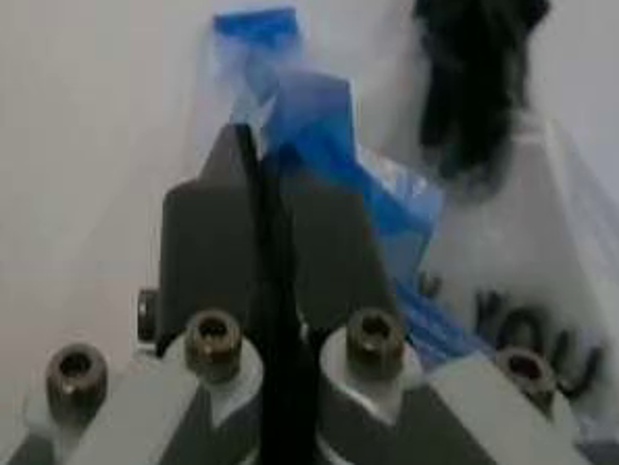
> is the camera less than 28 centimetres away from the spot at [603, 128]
no
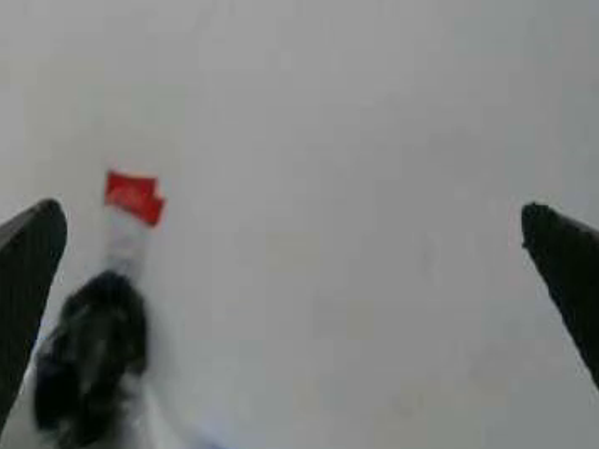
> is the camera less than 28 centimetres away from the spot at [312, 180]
no
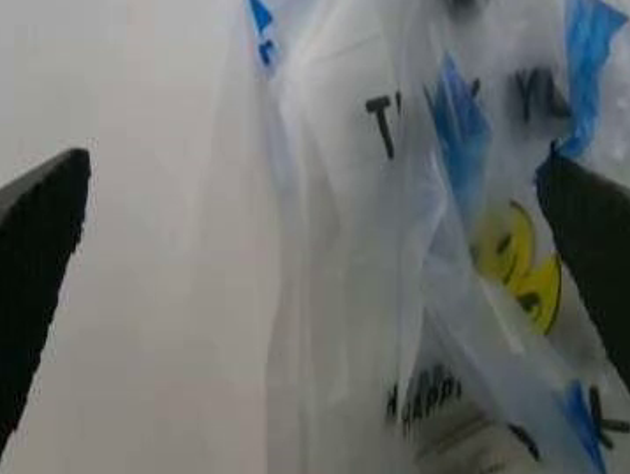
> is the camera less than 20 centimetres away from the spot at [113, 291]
no
